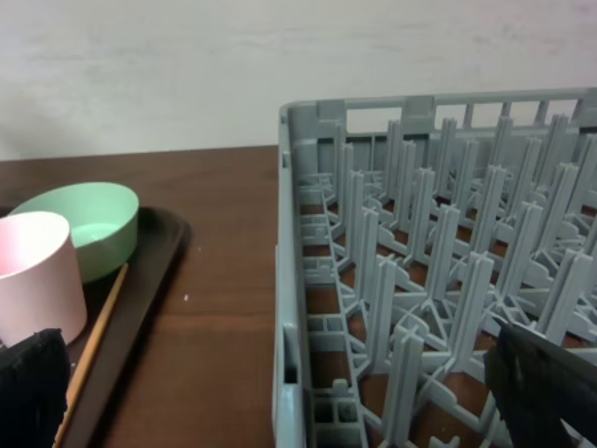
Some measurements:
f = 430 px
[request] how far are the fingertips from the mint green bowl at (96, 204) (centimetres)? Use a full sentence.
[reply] The distance from the fingertips to the mint green bowl at (96, 204) is 38.5 centimetres.
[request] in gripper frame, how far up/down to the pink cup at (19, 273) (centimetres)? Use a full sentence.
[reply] For the arm to point straight at the pink cup at (19, 273), its up/down shift in gripper coordinates is 7.0 centimetres down.
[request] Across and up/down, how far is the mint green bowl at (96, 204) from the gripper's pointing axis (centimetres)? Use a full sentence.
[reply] The in-plane displacement from the gripper axis to the mint green bowl at (96, 204) amounts to 17.9 centimetres left and 10.7 centimetres down.
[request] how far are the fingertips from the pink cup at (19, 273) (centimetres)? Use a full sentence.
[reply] The distance from the fingertips to the pink cup at (19, 273) is 21.7 centimetres.
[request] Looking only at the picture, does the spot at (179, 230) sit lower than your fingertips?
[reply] No.
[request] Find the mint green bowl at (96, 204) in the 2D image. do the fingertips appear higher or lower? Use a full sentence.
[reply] In the 2D image, the fingertips appear lower than the mint green bowl at (96, 204).
